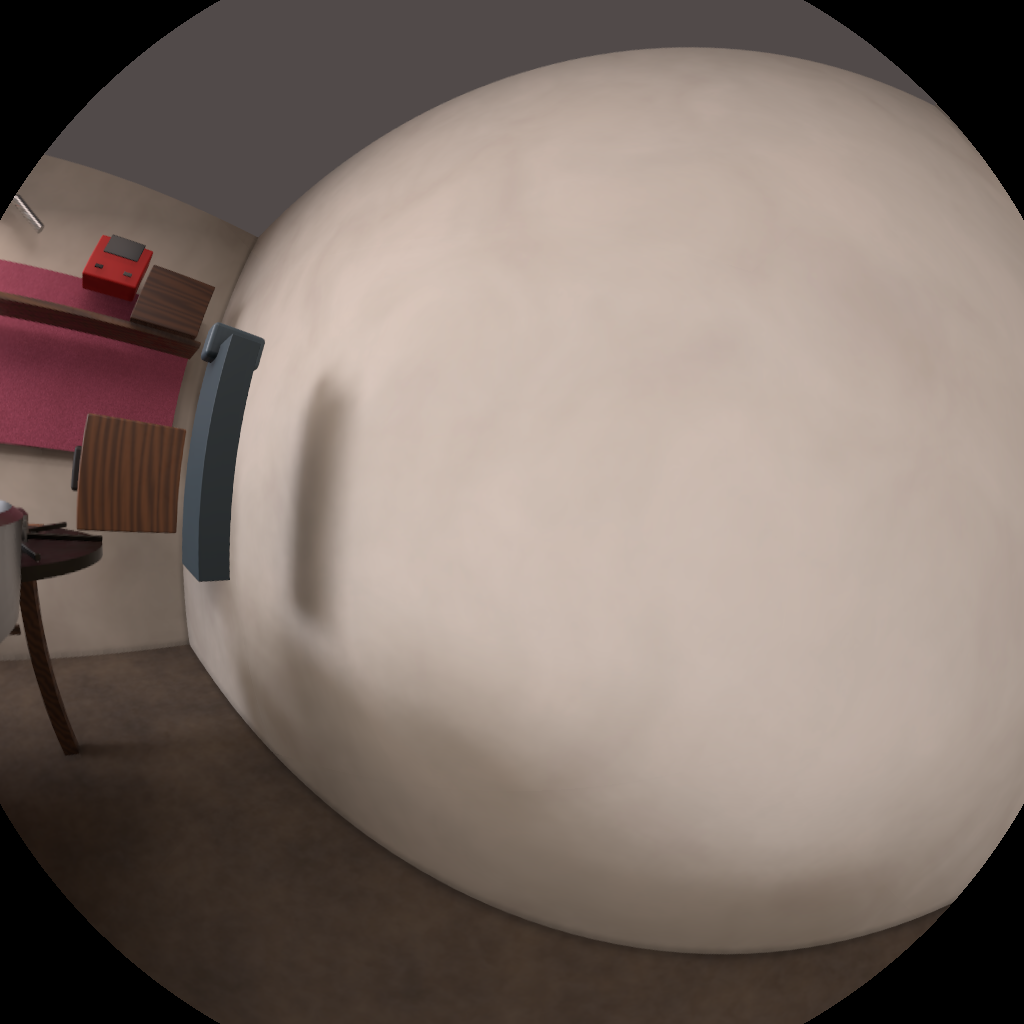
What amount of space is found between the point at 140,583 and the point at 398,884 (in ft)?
6.267

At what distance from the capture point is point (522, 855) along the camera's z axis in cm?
46.0

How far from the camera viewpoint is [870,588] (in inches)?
10.99

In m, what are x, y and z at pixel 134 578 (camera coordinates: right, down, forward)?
(-2.017, 0.355, 1.098)

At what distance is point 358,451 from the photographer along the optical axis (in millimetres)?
658

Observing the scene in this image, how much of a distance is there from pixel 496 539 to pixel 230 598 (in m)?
1.139

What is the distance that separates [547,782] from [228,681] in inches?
56.11

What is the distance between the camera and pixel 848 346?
0.959ft

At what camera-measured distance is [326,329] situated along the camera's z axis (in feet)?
2.512

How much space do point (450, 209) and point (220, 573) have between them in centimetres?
92.4

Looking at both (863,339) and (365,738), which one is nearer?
(863,339)

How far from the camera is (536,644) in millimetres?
478

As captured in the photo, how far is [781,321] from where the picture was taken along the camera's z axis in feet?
1.112

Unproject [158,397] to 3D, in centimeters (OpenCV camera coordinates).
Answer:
(-183.8, -59.5, 111.9)

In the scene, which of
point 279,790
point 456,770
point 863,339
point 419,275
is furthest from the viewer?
point 279,790

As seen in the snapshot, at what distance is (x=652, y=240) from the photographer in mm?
418

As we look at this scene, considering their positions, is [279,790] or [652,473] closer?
[652,473]

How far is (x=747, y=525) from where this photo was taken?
36.6 centimetres

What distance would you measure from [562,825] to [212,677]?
175.5cm

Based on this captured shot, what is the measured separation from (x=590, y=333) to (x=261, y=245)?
7.305 ft

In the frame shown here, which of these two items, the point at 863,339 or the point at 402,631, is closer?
the point at 863,339

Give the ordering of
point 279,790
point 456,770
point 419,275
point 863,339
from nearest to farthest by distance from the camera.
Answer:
1. point 863,339
2. point 456,770
3. point 419,275
4. point 279,790

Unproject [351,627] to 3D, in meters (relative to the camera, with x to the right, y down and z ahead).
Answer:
(-0.328, 0.236, 0.650)
